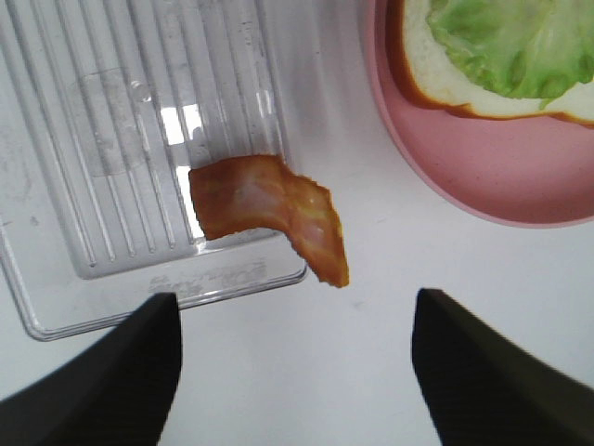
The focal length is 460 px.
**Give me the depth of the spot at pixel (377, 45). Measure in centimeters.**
Its depth is about 23.3 centimeters.

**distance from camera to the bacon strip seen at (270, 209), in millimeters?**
About 247 millimeters.

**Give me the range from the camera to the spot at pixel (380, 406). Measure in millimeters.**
The depth is 301 millimeters.

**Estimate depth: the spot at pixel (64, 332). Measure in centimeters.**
26.1 centimeters.

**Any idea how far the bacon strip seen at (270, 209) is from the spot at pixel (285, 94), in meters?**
roughly 0.062 meters

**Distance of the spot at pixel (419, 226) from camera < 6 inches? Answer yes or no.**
No.

